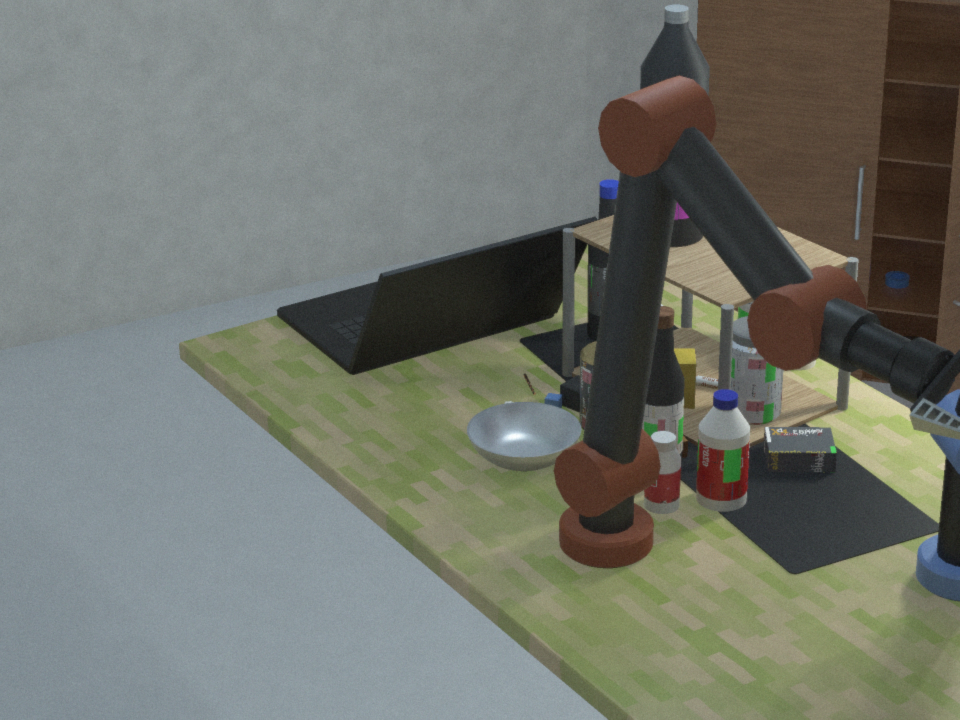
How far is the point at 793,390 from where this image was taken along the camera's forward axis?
9.630 feet

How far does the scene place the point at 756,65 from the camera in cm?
471.3

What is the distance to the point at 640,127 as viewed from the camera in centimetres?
226.9

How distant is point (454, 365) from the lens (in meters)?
3.03

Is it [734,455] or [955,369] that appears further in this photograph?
[734,455]

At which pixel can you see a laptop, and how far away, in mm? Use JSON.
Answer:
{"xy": [438, 302], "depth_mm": 2965}

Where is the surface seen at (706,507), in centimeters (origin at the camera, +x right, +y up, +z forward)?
(27.9, -18.2, 267.5)

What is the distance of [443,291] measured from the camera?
294.8 centimetres

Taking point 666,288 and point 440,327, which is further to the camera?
point 666,288

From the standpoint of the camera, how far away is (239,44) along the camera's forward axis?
513.7cm

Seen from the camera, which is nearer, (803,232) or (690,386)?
(690,386)

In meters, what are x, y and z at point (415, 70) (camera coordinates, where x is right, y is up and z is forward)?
(-0.160, 0.717, 5.380)

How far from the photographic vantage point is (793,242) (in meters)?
2.85

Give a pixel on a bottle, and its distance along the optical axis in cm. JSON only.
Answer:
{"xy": [723, 455], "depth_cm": 263.2}

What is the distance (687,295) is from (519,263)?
0.862 ft

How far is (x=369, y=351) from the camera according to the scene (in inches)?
117.34

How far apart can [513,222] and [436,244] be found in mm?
225

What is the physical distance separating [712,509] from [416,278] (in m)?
0.52

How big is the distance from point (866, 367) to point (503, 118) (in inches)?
134.93
